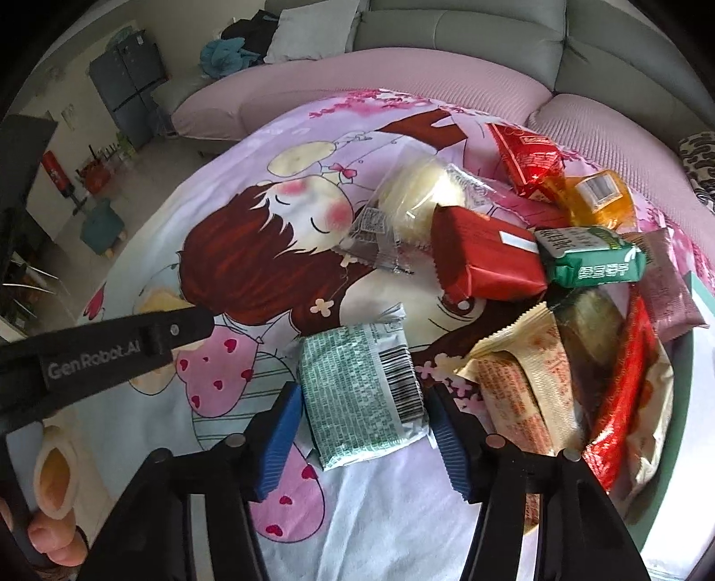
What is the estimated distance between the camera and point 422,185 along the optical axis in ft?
0.477

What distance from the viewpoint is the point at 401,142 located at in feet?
0.719

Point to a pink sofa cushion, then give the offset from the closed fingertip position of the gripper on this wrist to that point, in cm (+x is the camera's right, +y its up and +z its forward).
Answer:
(358,85), offset (-1.0, 49.8, 28.1)

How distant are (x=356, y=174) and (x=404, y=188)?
0.075m

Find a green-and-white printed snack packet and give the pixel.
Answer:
(362, 393)

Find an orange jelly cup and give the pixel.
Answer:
(595, 197)

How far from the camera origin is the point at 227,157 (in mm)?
264

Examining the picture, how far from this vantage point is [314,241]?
0.186m

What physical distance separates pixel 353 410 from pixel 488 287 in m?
0.085

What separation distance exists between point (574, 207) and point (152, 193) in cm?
222.2

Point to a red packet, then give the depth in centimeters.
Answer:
(483, 255), 11.9 centimeters

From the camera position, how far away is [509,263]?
123mm

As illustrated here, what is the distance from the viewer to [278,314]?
16.2cm

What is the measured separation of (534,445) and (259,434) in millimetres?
101

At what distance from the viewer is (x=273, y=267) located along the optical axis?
0.585 feet

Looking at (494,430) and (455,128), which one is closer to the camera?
(494,430)

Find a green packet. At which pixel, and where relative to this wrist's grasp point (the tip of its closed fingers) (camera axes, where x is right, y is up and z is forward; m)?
(590, 262), offset (0.123, 0.066, -0.019)

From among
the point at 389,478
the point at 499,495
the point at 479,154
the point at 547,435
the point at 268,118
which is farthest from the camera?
the point at 268,118

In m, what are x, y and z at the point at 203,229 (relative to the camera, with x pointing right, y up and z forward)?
(-0.139, 0.075, 0.203)

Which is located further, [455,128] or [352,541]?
[455,128]

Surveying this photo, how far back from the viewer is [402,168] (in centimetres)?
15.9

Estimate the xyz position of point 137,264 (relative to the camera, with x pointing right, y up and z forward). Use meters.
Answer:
(-0.222, 0.050, 0.200)
